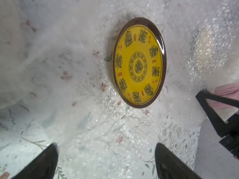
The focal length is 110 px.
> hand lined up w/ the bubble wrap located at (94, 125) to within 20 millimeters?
No
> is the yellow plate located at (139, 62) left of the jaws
No
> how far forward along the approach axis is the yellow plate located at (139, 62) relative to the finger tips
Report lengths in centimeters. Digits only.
14.1
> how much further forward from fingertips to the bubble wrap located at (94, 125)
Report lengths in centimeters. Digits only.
6.1
